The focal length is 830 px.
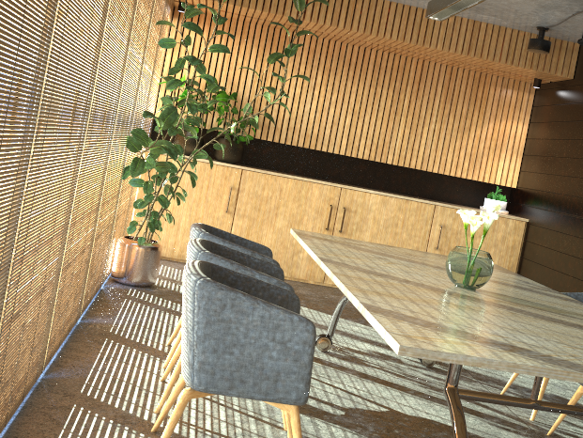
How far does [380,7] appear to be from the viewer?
31.3 feet

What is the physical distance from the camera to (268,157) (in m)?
10.9

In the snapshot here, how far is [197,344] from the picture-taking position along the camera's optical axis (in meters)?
3.79

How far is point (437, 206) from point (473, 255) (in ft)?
17.9

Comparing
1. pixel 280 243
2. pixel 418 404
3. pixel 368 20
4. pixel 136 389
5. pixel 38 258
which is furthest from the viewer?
pixel 280 243

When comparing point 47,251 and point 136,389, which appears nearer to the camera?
point 47,251

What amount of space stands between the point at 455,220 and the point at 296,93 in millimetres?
2605

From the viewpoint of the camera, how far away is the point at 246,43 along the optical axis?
423 inches

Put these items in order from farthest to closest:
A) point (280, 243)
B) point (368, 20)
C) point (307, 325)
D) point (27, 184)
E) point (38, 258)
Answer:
point (280, 243) > point (368, 20) > point (38, 258) > point (307, 325) > point (27, 184)

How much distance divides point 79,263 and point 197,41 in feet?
17.8

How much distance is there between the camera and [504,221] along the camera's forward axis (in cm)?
1051

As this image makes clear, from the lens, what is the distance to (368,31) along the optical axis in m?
9.56

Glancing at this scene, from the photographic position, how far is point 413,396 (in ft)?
19.6

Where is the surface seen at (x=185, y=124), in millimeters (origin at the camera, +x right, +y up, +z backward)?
(-1078, 964, -8526)

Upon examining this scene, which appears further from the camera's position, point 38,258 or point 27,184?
point 38,258

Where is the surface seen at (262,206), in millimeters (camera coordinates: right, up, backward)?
(-351, 157, -10173)

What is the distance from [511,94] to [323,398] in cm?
673

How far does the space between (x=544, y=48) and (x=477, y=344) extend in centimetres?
672

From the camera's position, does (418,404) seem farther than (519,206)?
No

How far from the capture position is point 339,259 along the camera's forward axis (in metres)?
5.38

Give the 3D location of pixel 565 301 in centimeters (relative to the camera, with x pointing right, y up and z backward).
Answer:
(180, -54, -539)

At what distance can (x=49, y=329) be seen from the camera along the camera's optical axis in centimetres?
490

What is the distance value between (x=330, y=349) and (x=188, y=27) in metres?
3.03
